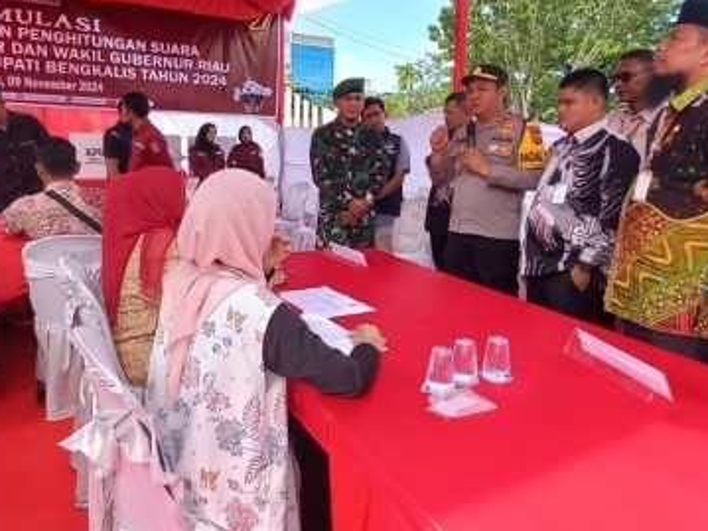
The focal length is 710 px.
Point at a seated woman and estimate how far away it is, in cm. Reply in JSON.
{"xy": [241, 387], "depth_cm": 133.9}
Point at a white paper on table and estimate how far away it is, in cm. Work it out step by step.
Position in the image: (324, 303)
Opposite edges: (281, 295), (373, 310)
Size in pixels = √((373 - 281)² + (310 - 295)²) = 93 px
True size ≈ 25.0 cm
Distance = focal length × true size / size in pixels = 710 × 25.0 / 93 = 190.9 cm
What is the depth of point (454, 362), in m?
1.44
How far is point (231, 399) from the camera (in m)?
1.35
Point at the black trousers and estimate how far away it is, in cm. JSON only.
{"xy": [675, 342], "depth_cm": 170.9}
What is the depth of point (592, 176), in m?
2.15
